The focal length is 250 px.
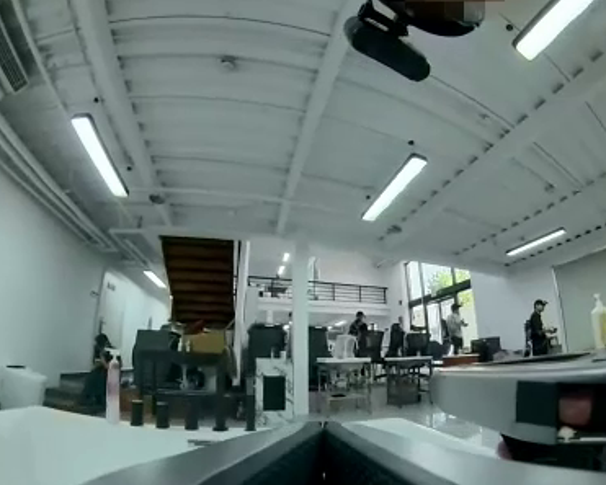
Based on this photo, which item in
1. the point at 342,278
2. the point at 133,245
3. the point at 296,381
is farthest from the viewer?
the point at 342,278

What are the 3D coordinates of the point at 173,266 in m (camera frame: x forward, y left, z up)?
(4.394, 2.414, -0.387)

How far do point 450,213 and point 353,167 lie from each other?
1.841 metres

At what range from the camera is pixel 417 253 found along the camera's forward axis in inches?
181.08

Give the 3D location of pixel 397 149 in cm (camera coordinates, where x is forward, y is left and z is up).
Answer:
(262.3, -101.2, 105.1)

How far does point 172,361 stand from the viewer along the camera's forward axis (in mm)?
2594

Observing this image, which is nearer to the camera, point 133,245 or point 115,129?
point 115,129

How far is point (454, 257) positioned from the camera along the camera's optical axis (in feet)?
15.479

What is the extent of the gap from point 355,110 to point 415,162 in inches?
29.82

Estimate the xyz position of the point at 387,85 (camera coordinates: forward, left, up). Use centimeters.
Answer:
(197.7, -69.4, 137.5)

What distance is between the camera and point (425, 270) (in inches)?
216.02

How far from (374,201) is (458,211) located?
1.618m

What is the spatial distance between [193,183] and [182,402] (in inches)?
110.68

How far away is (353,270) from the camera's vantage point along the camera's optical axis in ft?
19.651

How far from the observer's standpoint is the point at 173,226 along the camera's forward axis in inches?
149.28

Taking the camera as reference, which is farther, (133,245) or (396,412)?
(133,245)

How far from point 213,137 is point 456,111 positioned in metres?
2.415

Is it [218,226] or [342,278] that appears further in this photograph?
[342,278]

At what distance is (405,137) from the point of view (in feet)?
8.094

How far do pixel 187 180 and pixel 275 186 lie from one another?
45.41 inches

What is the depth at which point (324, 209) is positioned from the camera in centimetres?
359.0

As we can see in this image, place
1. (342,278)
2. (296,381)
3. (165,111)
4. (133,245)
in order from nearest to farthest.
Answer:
(165,111) → (296,381) → (133,245) → (342,278)

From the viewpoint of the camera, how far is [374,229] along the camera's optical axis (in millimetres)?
4222
